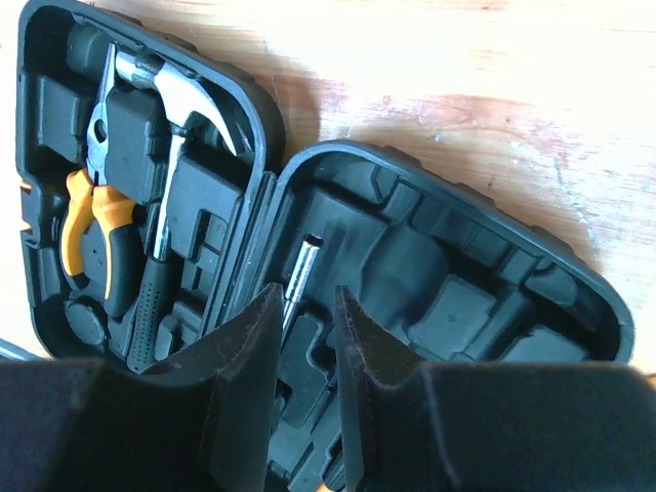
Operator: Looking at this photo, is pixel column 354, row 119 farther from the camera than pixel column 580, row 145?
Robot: Yes
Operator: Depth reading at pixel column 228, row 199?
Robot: Approx. 184 mm
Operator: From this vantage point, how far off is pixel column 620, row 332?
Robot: Approx. 136 mm
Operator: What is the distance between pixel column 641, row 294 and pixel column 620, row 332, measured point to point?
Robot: Approx. 30 mm
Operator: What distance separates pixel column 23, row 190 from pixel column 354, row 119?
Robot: Approx. 199 mm
